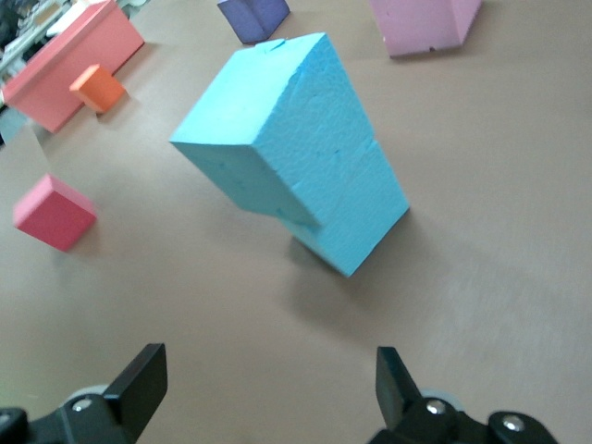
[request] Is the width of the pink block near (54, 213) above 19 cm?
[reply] No
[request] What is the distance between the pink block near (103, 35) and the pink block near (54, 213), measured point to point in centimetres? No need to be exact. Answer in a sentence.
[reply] From the pink block near (103, 35) to the pink block near (54, 213) it is 57 cm.
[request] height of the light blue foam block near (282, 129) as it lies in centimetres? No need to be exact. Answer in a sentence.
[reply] The light blue foam block near (282, 129) rises 12 cm from the table.
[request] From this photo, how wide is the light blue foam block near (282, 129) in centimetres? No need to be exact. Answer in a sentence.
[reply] The width of the light blue foam block near (282, 129) is 8 cm.
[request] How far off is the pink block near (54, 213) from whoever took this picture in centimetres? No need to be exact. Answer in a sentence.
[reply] The depth of the pink block near (54, 213) is 44 cm.
